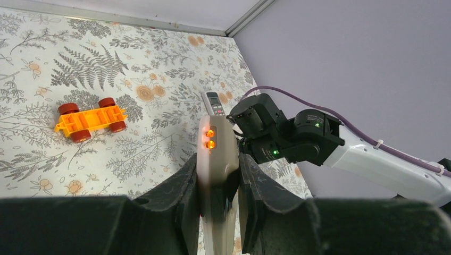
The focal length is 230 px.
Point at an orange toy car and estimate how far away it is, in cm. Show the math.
Location: (78, 122)
Endpoints: (56, 125), (126, 115)
Size in the image = sqrt((126 - 56)**2 + (125 - 115)**2) = 71 px
Actual size ~ 11.5 cm
Distance from the camera = focal length * actual size / size in the image = 230 * 11.5 / 71 = 37.3 cm
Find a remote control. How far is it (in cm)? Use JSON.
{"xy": [210, 96], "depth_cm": 64.7}
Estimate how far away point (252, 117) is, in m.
0.37
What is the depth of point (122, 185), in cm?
40.2
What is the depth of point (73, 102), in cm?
39.5
